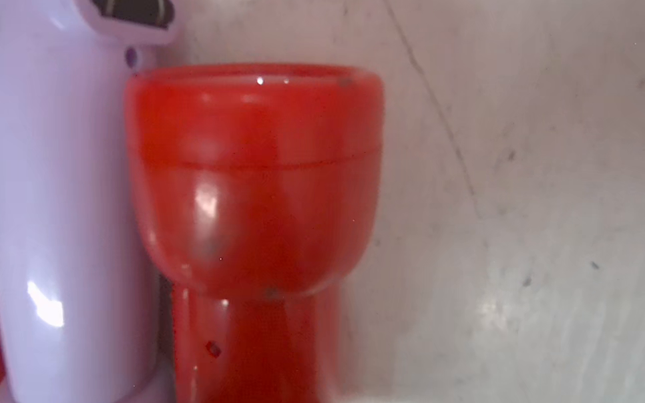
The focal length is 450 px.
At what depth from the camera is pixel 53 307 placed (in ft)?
0.272

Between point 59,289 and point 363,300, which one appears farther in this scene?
point 363,300

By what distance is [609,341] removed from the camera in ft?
0.349

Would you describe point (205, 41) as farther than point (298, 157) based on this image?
Yes

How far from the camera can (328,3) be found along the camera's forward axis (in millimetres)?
96

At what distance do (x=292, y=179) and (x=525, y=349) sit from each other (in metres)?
0.077

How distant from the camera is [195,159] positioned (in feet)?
0.203

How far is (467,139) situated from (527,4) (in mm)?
25

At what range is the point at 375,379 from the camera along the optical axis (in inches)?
4.57

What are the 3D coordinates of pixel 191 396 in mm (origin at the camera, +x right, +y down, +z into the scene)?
(-25, 34, 80)

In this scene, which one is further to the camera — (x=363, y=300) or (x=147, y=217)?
(x=363, y=300)

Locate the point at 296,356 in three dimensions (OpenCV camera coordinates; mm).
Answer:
(-5, 25, 77)

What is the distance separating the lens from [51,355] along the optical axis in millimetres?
85

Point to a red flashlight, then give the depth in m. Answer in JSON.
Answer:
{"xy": [252, 207], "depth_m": 0.063}

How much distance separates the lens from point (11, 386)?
0.298 feet

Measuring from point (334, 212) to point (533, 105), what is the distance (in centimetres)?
5.3

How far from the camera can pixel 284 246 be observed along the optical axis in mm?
66
